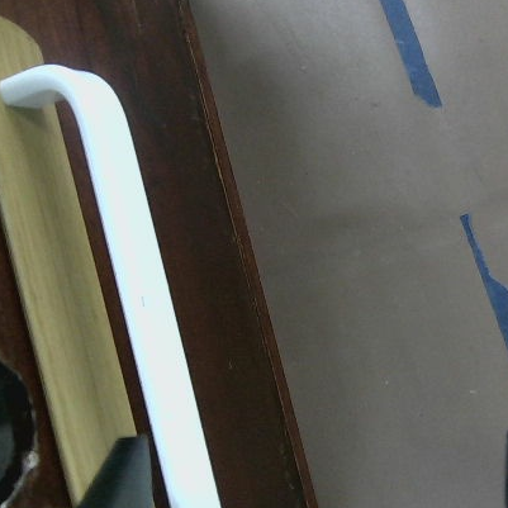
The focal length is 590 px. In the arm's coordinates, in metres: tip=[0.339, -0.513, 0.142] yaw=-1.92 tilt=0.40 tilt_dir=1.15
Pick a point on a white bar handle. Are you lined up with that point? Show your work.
White bar handle: pixel (126, 288)
Going straight down, the gripper lands at: (417, 334)
Gap right in the picture ≈ -0.046 m
Gap up in the picture ≈ 0.046 m
Picture right, in the arm's axes = (cos(yaw), sin(yaw)) = (cos(-1.92), sin(-1.92)) = (-0.342, -0.940)
Picture up, in the arm's axes = (-sin(yaw), cos(yaw)) = (0.940, -0.342)
Move = gap right · picture right + gap up · picture up = -0.046 · (-0.342, -0.940) + 0.046 · (0.940, -0.342) = (0.059, 0.028) m
New position = tip + move = (0.339, -0.513) + (0.059, 0.028) = (0.398, -0.485) m
Length of the move = √(0.059² + 0.028²) = 0.065 m
Lined up (within 0.02 m)? 0.065 ≥ 0.02, so no
